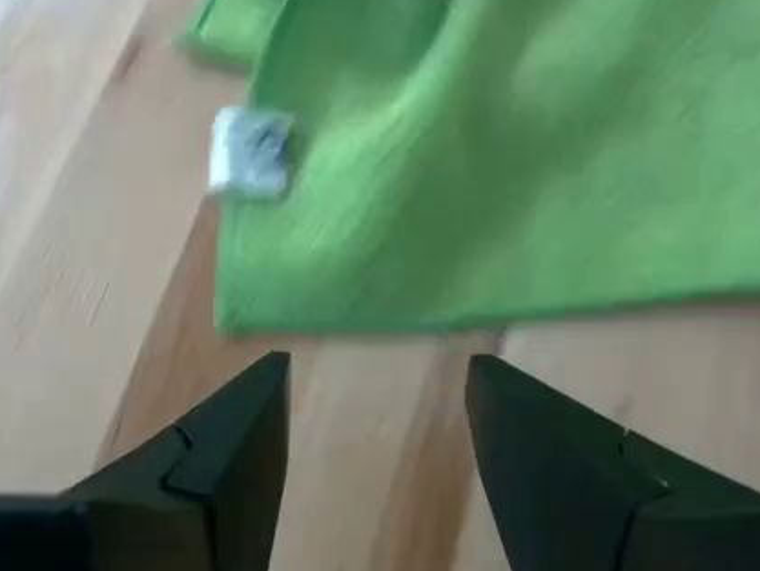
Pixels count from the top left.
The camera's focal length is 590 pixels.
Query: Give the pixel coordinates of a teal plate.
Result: I can't answer that: there isn't a teal plate in the photo.
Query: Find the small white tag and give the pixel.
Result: x=250, y=150
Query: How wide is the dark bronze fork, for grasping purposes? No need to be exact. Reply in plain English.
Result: This image doesn't seem to have a dark bronze fork in it.
